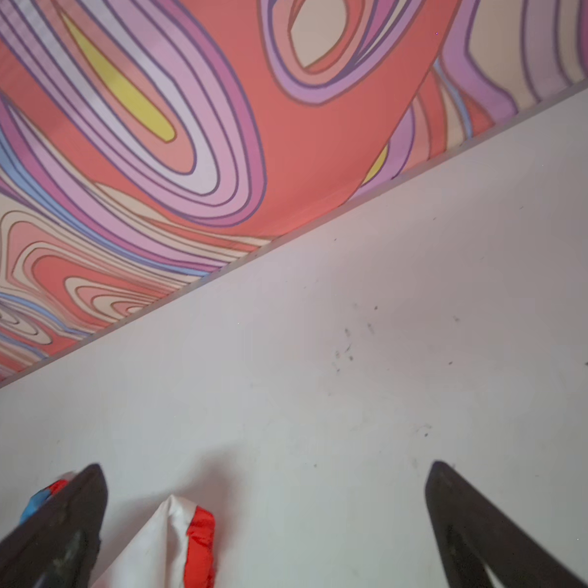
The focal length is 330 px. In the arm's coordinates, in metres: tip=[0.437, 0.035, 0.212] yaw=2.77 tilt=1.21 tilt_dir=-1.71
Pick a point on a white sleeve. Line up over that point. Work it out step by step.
White sleeve: pixel (171, 539)
Going straight down, the gripper lands at: (423, 540)
Offset right in the image ≈ -0.190 m
Offset up in the image ≈ 0.002 m
Image right, in the arm's axes = (cos(yaw), sin(yaw)) = (cos(2.77), sin(2.77)) = (-0.932, 0.363)
Image up, in the arm's axes = (-sin(yaw), cos(yaw)) = (-0.363, -0.932)
Move = offset right × image right + offset up × image up = -0.190 × (-0.932, 0.363) + 0.002 × (-0.363, -0.932) = (0.176, -0.071) m
New position = tip + move = (0.437, 0.035) + (0.176, -0.071) = (0.613, -0.036) m
Distance to move = √(0.176² + (-0.071)²) = 0.190 m
Lined up before the move (within 0.02 m)? 0.190 ≥ 0.02, so no
